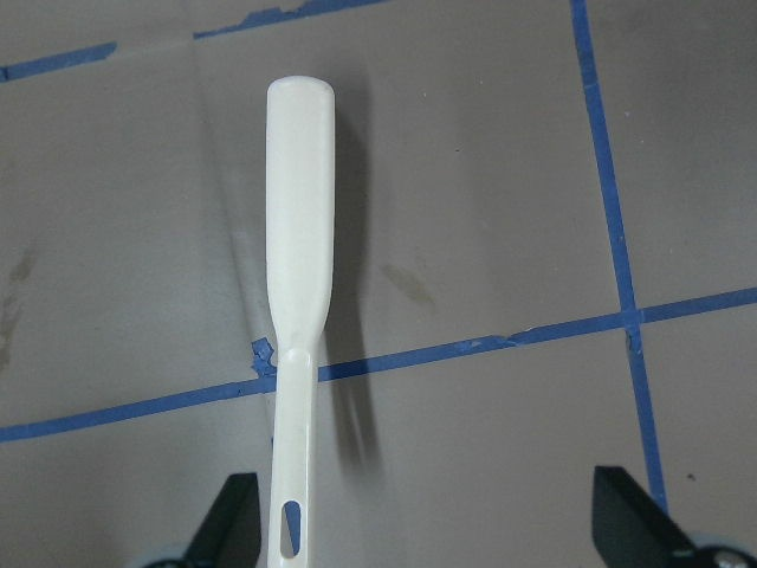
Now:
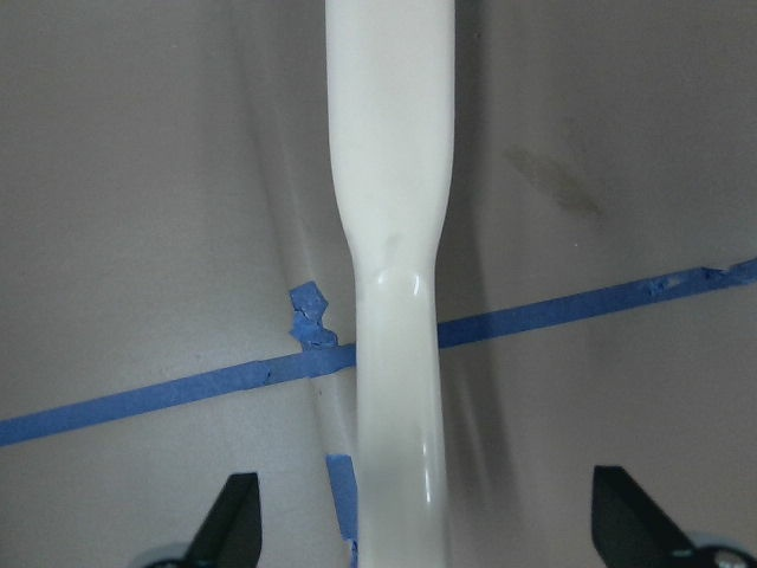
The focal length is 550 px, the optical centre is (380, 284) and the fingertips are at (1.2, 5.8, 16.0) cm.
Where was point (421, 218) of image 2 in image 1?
[311, 322]
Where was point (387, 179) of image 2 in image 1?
[293, 302]
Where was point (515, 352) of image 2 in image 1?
[382, 381]
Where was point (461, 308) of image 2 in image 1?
[351, 355]
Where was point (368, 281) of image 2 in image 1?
[282, 354]
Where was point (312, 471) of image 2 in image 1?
[264, 447]
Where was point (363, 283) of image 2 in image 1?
[280, 355]
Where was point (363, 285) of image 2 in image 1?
[280, 356]
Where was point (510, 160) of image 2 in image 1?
[382, 270]
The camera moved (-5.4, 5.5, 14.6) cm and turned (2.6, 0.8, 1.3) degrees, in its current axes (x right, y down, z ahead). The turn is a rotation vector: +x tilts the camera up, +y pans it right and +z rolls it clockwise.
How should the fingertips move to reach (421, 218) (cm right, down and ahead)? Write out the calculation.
Same point in image 1: (311, 322)
Lens distortion: small
With the camera's turn undone = (311, 322) rotated by (-2.6, -0.8, -1.3) degrees = (304, 349)
Parallax in y = 349 - 218 = 131 px
Pixels from centre = 349 - 284 = 65 px
Depth = (focal length * move down - pixels from centre * move ahead) / parallax = (550 * 5.5 - 65 * 14.6) / 131 = (3025 - 949) / 131 = 2076 / 131 = 15.8 cm
Right of the camera = (x - centre x) * depth / focal length = (421 - 380) * 15.8 / 550 = 1.2 cm
Down from the camera = (y - centre y) * depth / focal length = (218 - 284) * 15.8 / 550 = -1.9 cm
From the fingertips = (right, down, depth) - fingertips = (1.2, -1.9, 15.8) - (1.2, 5.8, 16.0) = (0.0, -7.7, -0.2) cm
Between the fingers? no
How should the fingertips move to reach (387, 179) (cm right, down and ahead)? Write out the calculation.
Same point in image 1: (293, 302)
Lens distortion: small
With the camera's turn undone = (293, 302) rotated by (-2.6, -0.8, -1.3) degrees = (286, 329)
Parallax in y = 329 - 179 = 150 px
Pixels from centre = 329 - 284 = 45 px
Depth = (focal length * move down - pixels from centre * move ahead) / parallax = (550 * 5.5 - 45 * 14.6) / 150 = (3025 - 657) / 150 = 2368 / 150 = 15.8 cm
Right of the camera = (x - centre x) * depth / focal length = (387 - 380) * 15.8 / 550 = 0.2 cm
Down from the camera = (y - centre y) * depth / focal length = (179 - 284) * 15.8 / 550 = -3.0 cm
From the fingertips = (right, down, depth) - fingertips = (0.2, -3.0, 15.8) - (1.2, 5.8, 16.0) = (-1.0, -8.8, -0.2) cm
Between the fingers? no
